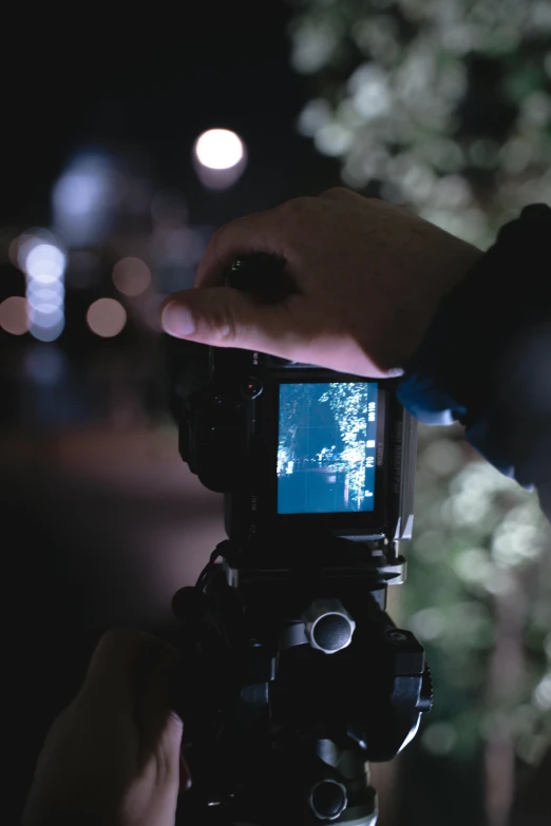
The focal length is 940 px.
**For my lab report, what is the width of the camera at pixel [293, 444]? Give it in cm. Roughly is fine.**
15

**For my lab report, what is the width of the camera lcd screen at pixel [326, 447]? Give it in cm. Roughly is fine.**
6

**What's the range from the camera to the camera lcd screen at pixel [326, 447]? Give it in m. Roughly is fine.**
0.46

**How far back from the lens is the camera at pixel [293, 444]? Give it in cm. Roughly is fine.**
45

